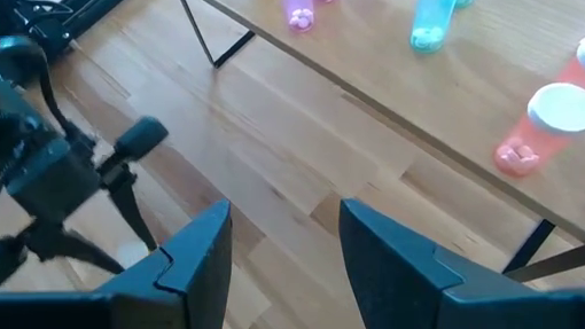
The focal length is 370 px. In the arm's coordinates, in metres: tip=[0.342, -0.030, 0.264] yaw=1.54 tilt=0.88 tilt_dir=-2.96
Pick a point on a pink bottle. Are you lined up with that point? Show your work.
Pink bottle: at (298, 7)
Where the gripper would land if lowered straight down: (341, 307)
Gap right in the picture ≈ -0.003 m
Gap up in the picture ≈ 0.202 m
Picture right, in the arm's axes = (cos(yaw), sin(yaw)) = (cos(1.54), sin(1.54)) = (0.031, 1.000)
Picture up, in the arm's axes = (-sin(yaw), cos(yaw)) = (-1.000, 0.031)
Move = gap right × picture right + gap up × picture up = -0.003 × (0.031, 1.000) + 0.202 × (-1.000, 0.031) = (-0.202, 0.003) m
Goal = tip + move = (0.342, -0.030) + (-0.202, 0.003) = (0.140, -0.027) m
Length of the move = √((-0.202)² + 0.003²) = 0.202 m
Lined up (within 0.02 m)? 0.202 ≥ 0.02, so no
